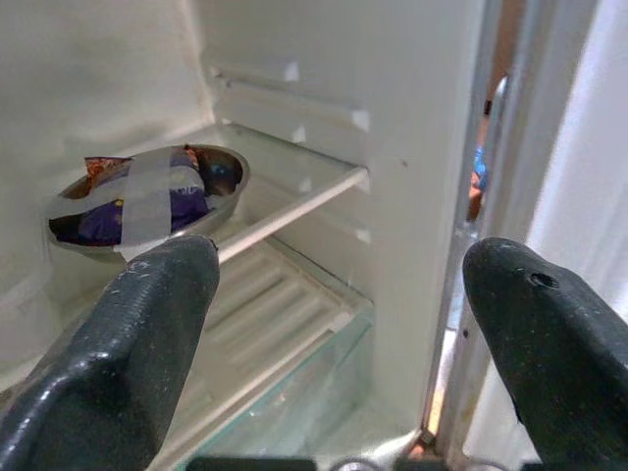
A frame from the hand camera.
I'd like the distance from the camera to pixel 40,241. I need it in cm. A rough figure will do.
Answer: 28 centimetres
Along the viewing direction, how far away is pixel 148,323 (cm)? A rough figure will do.
Answer: 6 centimetres
Say whether the taped bowl located at 147,196 sits closer to the lens than pixel 19,306 does.
Answer: nope
Please report the distance between the lens and pixel 600,318. I need it in cm. A rough figure will do.
Answer: 6 centimetres
the depth at pixel 488,61 (cm)? A rough figure will do.
Answer: 25 centimetres
Tell me which of pixel 374,257 and pixel 556,401 sits nearer to the lens.
Answer: pixel 556,401
